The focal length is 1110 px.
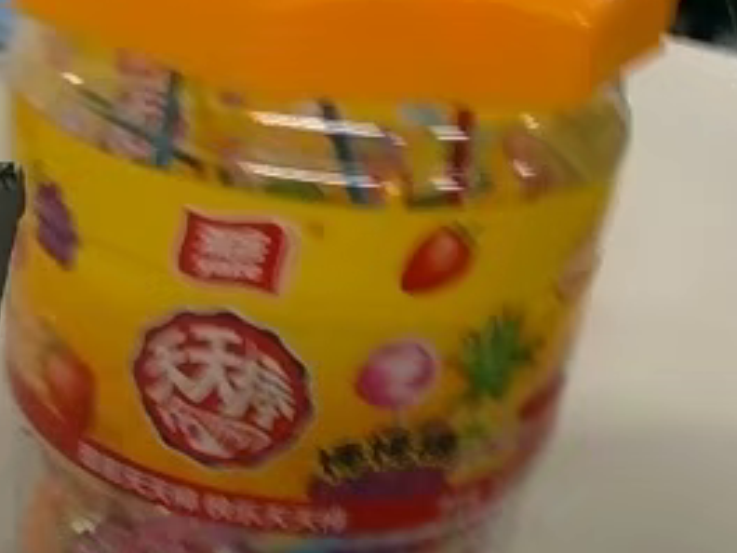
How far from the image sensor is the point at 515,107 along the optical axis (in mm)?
183

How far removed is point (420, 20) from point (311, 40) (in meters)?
0.017

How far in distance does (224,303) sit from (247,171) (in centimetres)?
2.4

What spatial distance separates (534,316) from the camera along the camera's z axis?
21.0 centimetres

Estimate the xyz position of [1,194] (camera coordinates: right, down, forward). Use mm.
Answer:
(-32, -7, 95)

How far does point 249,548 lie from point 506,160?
9.2 centimetres

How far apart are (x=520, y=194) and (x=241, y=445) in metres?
0.068

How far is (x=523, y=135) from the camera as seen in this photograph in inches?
7.34

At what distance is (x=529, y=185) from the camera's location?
7.51 inches

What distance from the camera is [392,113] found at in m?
0.181

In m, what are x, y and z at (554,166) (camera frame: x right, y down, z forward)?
(0.032, -0.019, 0.192)

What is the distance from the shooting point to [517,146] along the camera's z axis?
0.187m

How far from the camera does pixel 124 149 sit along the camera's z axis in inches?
7.35

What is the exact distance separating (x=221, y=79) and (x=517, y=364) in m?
0.079

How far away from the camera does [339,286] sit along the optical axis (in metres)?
0.190

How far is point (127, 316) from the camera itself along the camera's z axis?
199mm

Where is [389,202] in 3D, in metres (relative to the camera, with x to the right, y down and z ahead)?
(0.003, -0.013, 0.185)
